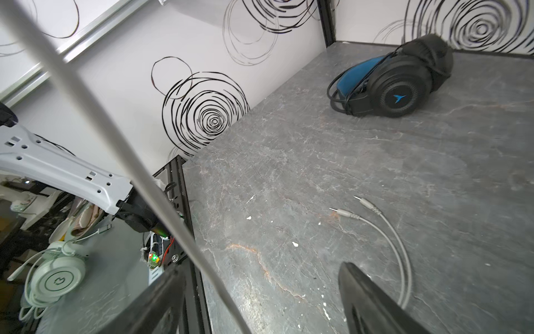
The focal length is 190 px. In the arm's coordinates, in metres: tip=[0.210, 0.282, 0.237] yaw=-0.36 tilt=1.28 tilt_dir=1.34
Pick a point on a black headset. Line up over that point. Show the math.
Black headset: at (398, 84)
Going straight down, the gripper lands at: (330, 327)
Error right in the image ≈ 0.211 m
Error up in the image ≈ 0.293 m
Image right, in the arm's axes = (cos(yaw), sin(yaw)) = (cos(-0.36), sin(-0.36)) = (0.936, -0.352)
Image up, in the arm's axes = (-sin(yaw), cos(yaw)) = (0.352, 0.936)
Move = error right × image right + error up × image up = 0.211 × (0.936, -0.352) + 0.293 × (0.352, 0.936) = (0.301, 0.200) m
Target = tip + move = (0.210, 0.282) + (0.301, 0.200) = (0.511, 0.482) m
Distance to move = √(0.301² + 0.200²) = 0.361 m
Lined up to begin with (within 0.02 m)? 0.361 ≥ 0.02, so no
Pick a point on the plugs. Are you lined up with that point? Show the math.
Plugs: at (345, 213)
Going straight down, the gripper lands at: (330, 327)
Error right in the image ≈ 0.063 m
Error up in the image ≈ 0.137 m
Image right, in the arm's axes = (cos(yaw), sin(yaw)) = (cos(-0.36), sin(-0.36)) = (0.936, -0.352)
Image up, in the arm's axes = (-sin(yaw), cos(yaw)) = (0.352, 0.936)
Move = error right × image right + error up × image up = 0.063 × (0.936, -0.352) + 0.137 × (0.352, 0.936) = (0.107, 0.106) m
Target = tip + move = (0.210, 0.282) + (0.107, 0.106) = (0.317, 0.388) m
Distance to move = √(0.107² + 0.106²) = 0.151 m
Lined up (within 0.02 m)? 0.151 ≥ 0.02, so no
